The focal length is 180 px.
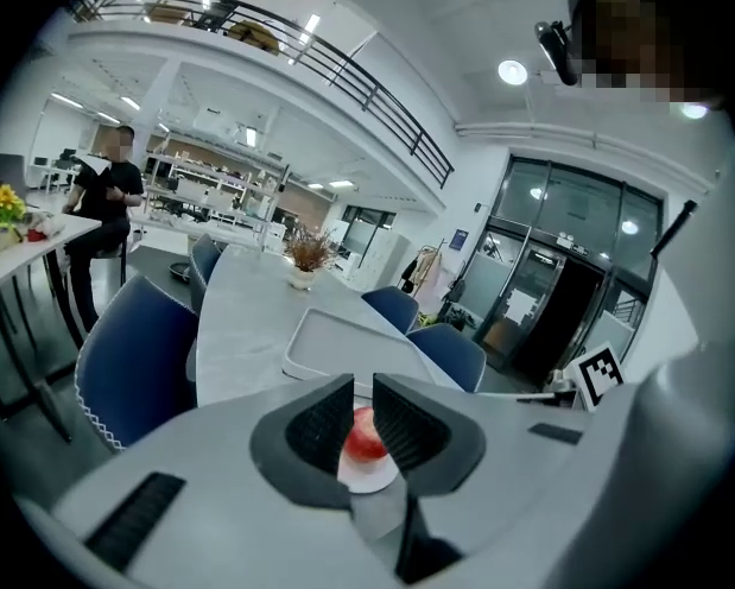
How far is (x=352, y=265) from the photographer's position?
5031mm

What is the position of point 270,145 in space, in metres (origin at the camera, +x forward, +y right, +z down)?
(3.049, -2.225, -3.426)

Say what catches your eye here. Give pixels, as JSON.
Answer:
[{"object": "apple", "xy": [367, 437]}]

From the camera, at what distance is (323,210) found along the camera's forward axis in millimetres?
5376

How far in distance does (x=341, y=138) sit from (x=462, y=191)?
2.780 m

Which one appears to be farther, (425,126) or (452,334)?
(425,126)

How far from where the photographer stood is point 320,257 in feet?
2.219

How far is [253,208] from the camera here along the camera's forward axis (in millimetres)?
2117

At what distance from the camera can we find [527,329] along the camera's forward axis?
99.85 inches

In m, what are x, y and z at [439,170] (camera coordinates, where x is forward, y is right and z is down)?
(3.407, 1.660, -2.796)

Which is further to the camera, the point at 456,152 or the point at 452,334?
the point at 456,152

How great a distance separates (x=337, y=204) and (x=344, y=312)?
5.835 meters

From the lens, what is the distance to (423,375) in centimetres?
47.9

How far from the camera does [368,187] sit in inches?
172.26

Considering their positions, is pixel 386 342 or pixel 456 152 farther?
pixel 456 152

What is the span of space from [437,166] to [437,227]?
1394 millimetres

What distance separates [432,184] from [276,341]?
3.982 metres

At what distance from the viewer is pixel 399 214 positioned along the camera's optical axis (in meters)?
4.588
